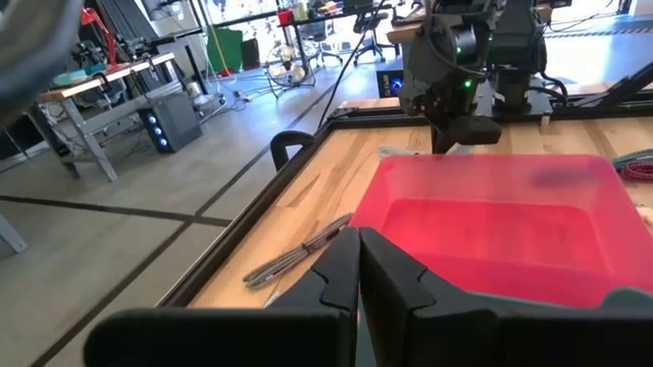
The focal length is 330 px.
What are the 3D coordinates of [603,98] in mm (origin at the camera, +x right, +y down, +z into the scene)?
(474, -154, 564)

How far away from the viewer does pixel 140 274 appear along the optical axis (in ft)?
6.499

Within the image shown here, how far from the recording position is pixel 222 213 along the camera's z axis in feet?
7.797

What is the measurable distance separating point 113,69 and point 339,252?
13.419 ft

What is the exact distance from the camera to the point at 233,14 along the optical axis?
4.974 metres

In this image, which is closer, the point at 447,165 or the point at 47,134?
the point at 447,165

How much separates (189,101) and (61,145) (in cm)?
149.4

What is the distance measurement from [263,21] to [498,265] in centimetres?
556.2

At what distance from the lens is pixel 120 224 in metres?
2.566

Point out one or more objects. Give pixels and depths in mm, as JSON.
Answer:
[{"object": "pink bin", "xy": [490, 218], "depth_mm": 419}]

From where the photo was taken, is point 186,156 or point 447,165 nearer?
point 447,165

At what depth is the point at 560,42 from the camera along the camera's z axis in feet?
12.121

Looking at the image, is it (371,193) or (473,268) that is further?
(371,193)

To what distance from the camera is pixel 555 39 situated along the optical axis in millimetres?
3832

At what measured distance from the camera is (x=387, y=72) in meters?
2.603

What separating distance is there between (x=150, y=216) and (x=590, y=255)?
9.176ft

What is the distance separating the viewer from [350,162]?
630 mm

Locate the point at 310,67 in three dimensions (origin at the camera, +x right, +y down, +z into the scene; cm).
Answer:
(-27.5, -183.6, 506.6)
